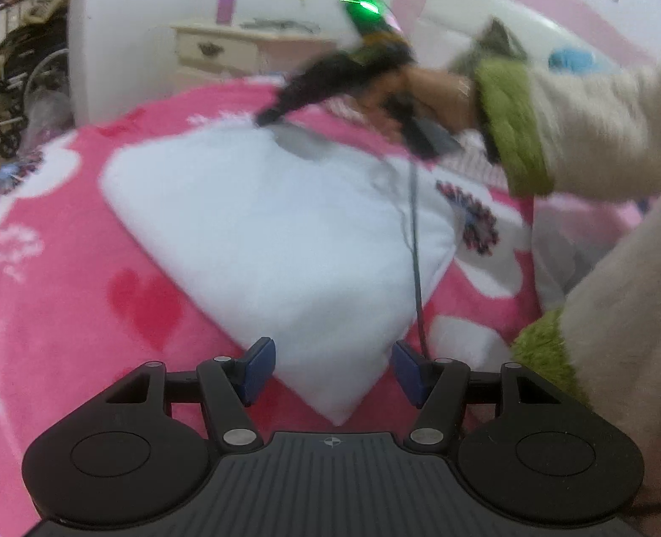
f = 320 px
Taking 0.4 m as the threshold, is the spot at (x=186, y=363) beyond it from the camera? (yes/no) no
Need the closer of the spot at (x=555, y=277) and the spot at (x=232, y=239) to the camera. the spot at (x=232, y=239)
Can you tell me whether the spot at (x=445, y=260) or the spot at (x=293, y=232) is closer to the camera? the spot at (x=293, y=232)
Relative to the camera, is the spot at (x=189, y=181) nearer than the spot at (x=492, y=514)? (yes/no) no
